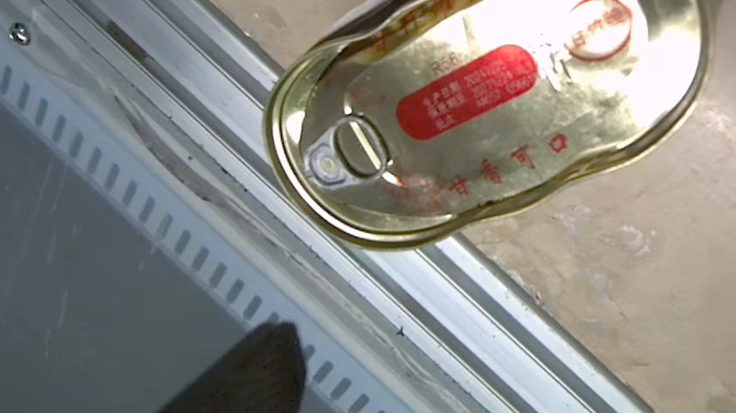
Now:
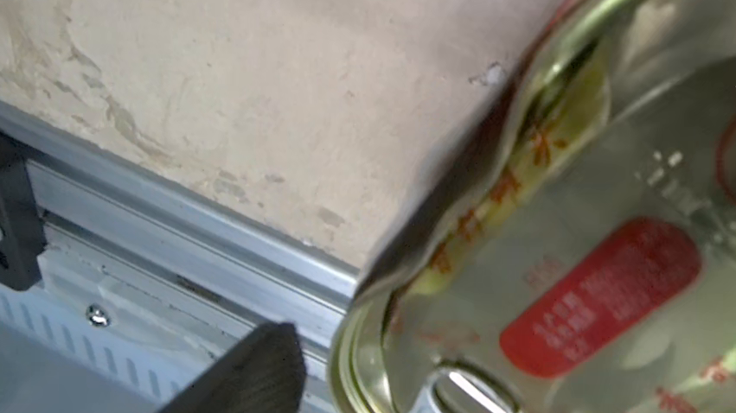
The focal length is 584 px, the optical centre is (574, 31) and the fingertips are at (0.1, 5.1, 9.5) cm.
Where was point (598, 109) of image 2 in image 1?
out of view
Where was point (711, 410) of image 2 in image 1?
[509, 182]
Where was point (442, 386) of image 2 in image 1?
[342, 132]
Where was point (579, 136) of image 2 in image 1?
out of view
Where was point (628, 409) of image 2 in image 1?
[460, 172]
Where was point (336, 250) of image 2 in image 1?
[269, 47]
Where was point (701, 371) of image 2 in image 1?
[513, 153]
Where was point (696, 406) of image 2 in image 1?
[502, 177]
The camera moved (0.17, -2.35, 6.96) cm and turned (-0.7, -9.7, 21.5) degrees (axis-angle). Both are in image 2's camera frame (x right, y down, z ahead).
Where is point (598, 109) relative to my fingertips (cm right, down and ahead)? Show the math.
Match in image 1: out of view, so can't triangulate
Depth by eye ≈ 7.8 cm
Right of the camera = (x - centre x) * depth / focal length = (598 - 574) * 7.8 / 584 = 0.3 cm
Down from the camera = (y - centre y) * depth / focal length = (109 - 31) * 7.8 / 584 = 1.0 cm
From the fingertips = (right, down, depth) - fingertips = (0.3, 1.0, 7.8) - (0.1, 5.1, 9.5) = (0.2, -4.1, -1.7) cm
If I closed now, would that point be between the fingertips? no
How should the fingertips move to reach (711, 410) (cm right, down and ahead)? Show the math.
Match in image 1: (509, 182)
Lens distortion: small
With the camera's turn undone = (509, 182) rotated by (0.7, 9.7, -21.5) degrees = (664, 170)
Parallax in y = 170 - 410 = -240 px
Pixels from centre = 170 - 31 = 139 px
Depth = (focal length * move down - pixels from centre * move ahead) / parallax = (584 * (-2.35) - 139 * 6.96) / (-240) = (-1372.4 - 967.44) / (-240) = -2339.84 / (-240) = 9.7 cm
Right of the camera ≈ 2.3 cm
Down from the camera ≈ 5.9 cm
From the fingertips = (right, down, depth) - fingertips = (2.3, 5.9, 9.7) - (0.1, 5.1, 9.5) = (2.2, 0.8, 0.2) cm
If I closed now, would that point be between the fingertips? maybe
